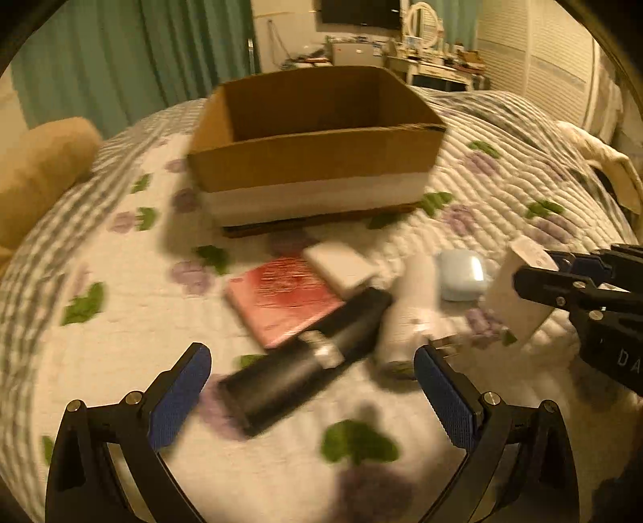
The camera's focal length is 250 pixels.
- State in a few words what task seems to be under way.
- Packing small items into a box
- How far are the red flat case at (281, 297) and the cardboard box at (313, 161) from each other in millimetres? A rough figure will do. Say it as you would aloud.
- One hundred six millimetres
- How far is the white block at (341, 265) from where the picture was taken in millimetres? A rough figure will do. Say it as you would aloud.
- Two hundred millimetres
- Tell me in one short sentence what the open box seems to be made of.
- It seems to be made of brown cardboard.
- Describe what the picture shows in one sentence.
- Robot grippers reach over a bed with a floral quilt, where a red flat case, a black cylindrical object and several small white items lie in front of an open box.
